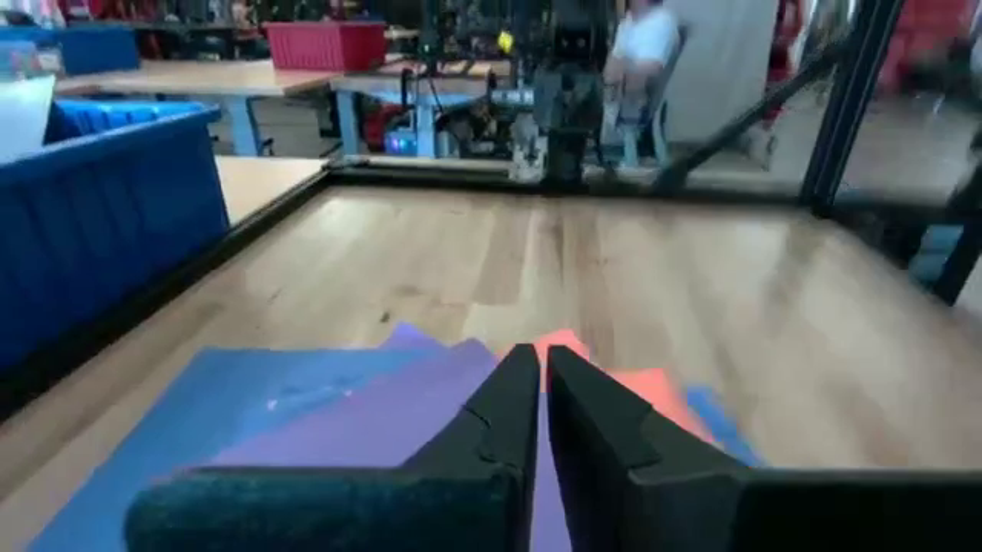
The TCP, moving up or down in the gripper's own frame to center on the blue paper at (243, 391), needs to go 136mm down.
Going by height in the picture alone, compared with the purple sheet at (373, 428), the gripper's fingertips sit higher.
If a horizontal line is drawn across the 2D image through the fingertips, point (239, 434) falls below it.
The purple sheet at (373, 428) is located 235mm from the end effector's fingertips.
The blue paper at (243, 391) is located 307mm from the end effector's fingertips.
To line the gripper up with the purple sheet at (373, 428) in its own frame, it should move 88mm left and 140mm down.
